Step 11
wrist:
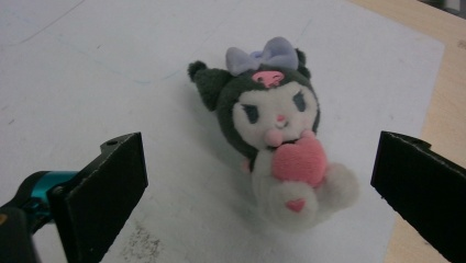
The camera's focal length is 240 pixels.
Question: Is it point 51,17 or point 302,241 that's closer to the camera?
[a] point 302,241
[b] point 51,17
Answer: a

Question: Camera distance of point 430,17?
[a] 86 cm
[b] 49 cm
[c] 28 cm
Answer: c

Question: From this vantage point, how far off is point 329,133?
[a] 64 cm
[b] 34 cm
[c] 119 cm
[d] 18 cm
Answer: d

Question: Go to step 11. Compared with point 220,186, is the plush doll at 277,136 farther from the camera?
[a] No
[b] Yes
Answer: a

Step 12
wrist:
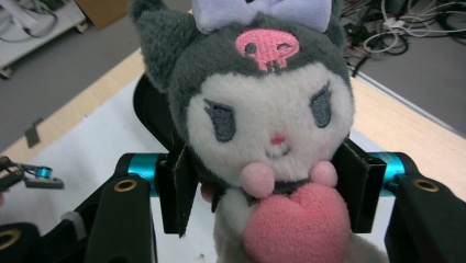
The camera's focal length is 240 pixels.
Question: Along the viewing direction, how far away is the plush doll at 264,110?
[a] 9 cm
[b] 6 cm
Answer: b

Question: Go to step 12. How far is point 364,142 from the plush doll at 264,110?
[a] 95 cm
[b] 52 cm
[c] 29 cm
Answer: c

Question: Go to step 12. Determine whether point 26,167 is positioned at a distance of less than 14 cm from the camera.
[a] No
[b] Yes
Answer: a

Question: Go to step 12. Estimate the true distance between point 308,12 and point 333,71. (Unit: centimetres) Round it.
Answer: 2 cm

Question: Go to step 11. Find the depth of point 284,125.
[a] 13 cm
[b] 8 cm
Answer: a

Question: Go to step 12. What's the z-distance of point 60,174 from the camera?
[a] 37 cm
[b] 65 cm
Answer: a

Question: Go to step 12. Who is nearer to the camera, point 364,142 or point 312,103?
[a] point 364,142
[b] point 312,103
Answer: b

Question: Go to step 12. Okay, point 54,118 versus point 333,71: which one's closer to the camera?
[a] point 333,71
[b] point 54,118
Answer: a

